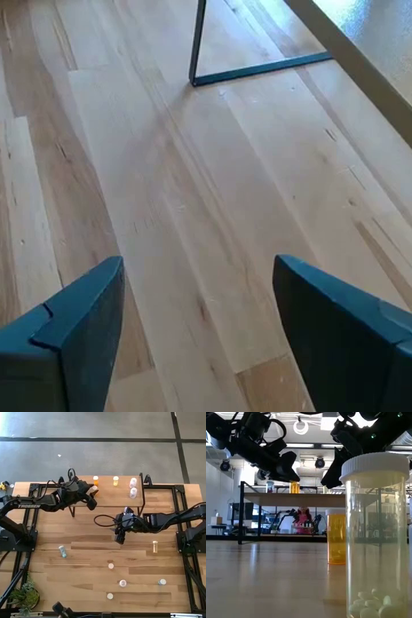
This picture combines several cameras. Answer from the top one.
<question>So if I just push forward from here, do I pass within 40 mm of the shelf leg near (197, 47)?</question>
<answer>No</answer>
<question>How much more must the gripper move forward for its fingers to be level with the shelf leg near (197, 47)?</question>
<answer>~263 mm</answer>
